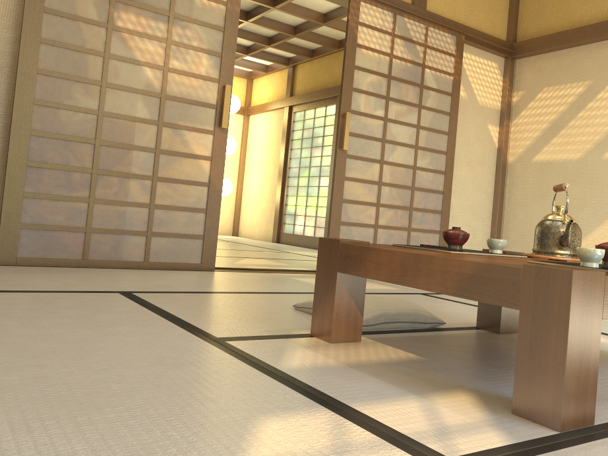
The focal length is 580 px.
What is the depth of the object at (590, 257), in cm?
164.6
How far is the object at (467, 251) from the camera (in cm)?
216.1
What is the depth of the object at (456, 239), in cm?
212.9
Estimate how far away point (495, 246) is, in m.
2.16
